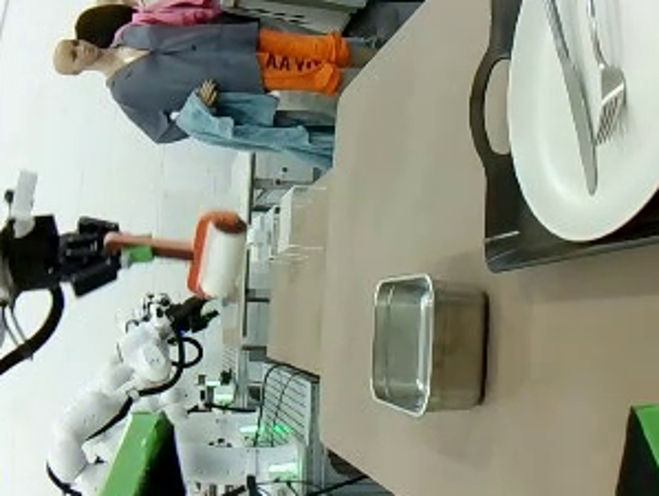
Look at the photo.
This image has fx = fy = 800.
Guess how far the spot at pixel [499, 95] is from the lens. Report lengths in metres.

The spot at pixel [499, 95] sits about 0.699 m away.

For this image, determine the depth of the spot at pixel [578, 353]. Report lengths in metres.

Close to 0.537 m.

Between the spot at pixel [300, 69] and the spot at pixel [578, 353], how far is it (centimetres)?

My estimate is 342.9 cm.

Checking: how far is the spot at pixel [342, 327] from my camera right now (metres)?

The spot at pixel [342, 327] sits about 1.194 m away.

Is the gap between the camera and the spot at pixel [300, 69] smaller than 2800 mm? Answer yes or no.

No

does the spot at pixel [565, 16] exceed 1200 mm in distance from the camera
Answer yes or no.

No

